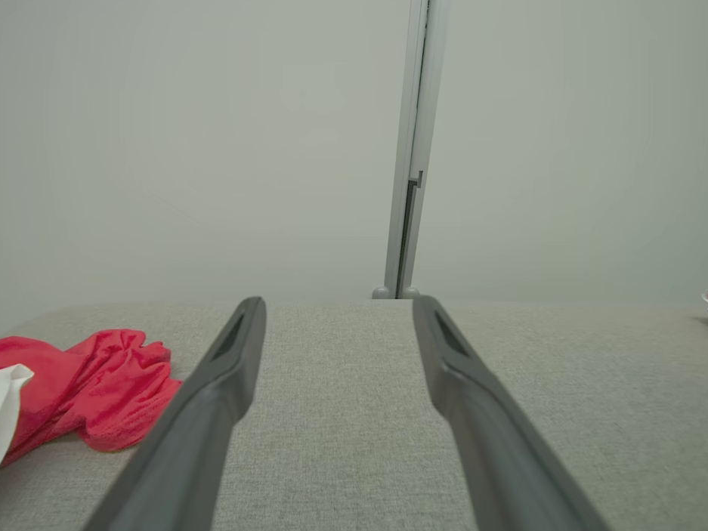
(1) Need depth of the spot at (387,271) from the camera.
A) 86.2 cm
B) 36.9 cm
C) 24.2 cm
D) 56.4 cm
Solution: A)
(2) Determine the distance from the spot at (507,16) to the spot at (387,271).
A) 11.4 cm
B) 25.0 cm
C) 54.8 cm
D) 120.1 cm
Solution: C)
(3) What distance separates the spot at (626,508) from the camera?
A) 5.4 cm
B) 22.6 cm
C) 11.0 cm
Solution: B)
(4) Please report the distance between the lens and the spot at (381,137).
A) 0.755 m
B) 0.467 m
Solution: A)
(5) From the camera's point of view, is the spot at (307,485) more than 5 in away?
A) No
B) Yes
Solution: B)
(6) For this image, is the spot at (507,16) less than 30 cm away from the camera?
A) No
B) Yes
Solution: A)
